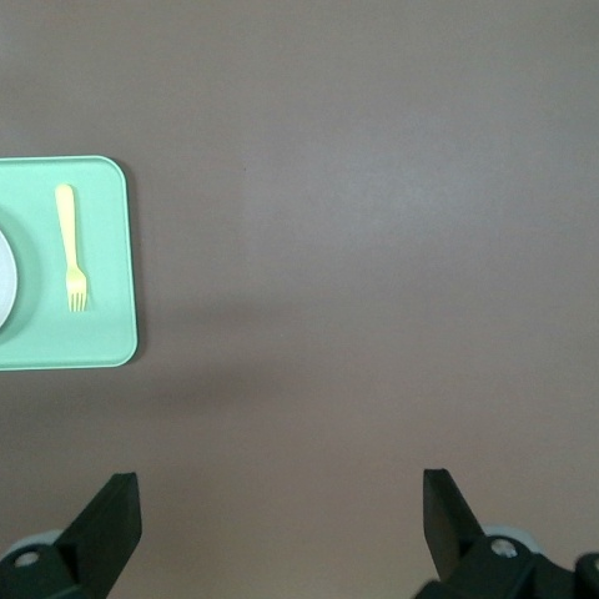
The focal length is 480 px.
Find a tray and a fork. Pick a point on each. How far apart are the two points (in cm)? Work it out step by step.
Tray: pixel (43, 336), depth ~ 62.2 cm
Fork: pixel (65, 199), depth ~ 59.8 cm
Gap in the image plane ~ 17.8 cm
Depth gap = 62.2 - 59.8 = 2.4 cm
Distance = sqrt(gap in the image plane**2 + depth gap**2) = sqrt(17.8**2 + 2.4**2) = 18.0 cm
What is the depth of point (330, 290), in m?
0.62
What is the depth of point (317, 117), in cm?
59.6
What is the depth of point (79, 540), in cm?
11.3
